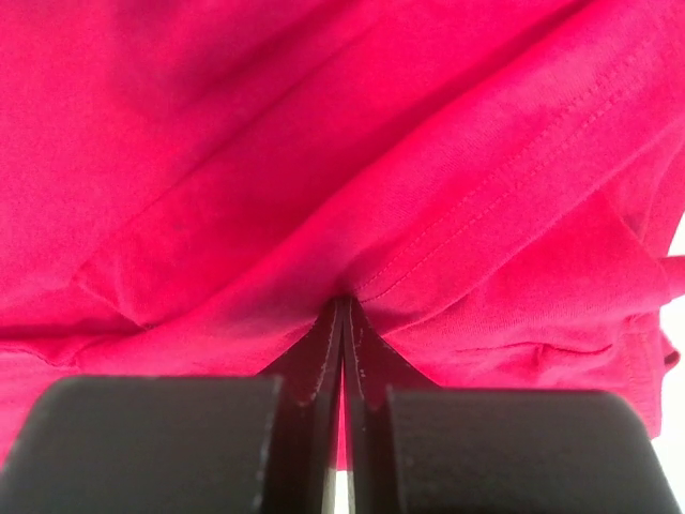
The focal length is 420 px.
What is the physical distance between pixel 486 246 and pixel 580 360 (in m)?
0.071

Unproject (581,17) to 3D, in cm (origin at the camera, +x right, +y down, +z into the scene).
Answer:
(6.0, -6.2, 10.6)

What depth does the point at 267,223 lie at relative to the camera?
132 millimetres

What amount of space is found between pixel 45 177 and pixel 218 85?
0.060 m

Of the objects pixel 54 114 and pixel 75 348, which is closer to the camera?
pixel 54 114

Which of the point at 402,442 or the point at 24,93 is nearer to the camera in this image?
the point at 402,442

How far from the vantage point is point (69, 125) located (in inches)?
4.51

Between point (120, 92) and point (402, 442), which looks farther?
point (120, 92)

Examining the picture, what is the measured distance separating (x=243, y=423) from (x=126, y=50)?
111mm

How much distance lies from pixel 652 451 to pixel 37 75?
0.143m

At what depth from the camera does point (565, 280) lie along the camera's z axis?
139mm

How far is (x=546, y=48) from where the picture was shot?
109 millimetres

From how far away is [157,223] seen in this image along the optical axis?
13.2 cm

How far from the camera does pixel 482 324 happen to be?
14.2 centimetres

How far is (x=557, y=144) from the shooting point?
118 mm

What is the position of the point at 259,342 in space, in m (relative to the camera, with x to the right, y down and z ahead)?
(-0.031, 0.029, 0.147)

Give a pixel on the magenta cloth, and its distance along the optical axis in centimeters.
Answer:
(320, 139), 12.1 centimeters

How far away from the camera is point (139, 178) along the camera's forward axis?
0.408 feet
